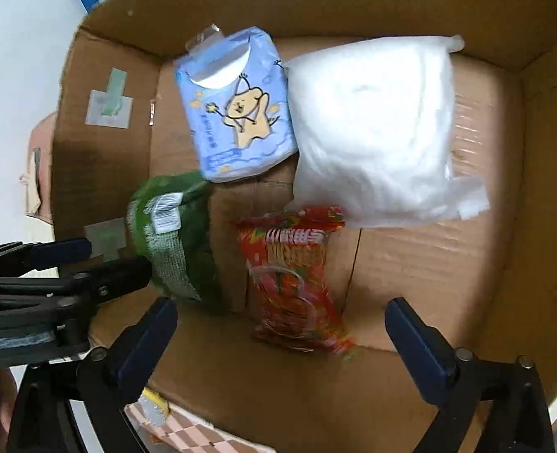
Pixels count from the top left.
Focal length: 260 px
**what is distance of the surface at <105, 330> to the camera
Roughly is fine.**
roughly 134 millimeters

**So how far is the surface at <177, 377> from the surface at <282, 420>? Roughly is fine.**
roughly 64 millimeters

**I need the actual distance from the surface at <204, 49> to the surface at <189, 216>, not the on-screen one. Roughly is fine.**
roughly 113 millimeters

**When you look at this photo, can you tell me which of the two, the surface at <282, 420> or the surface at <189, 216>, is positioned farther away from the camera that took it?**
the surface at <189, 216>

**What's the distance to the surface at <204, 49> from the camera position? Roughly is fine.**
roughly 133 millimeters

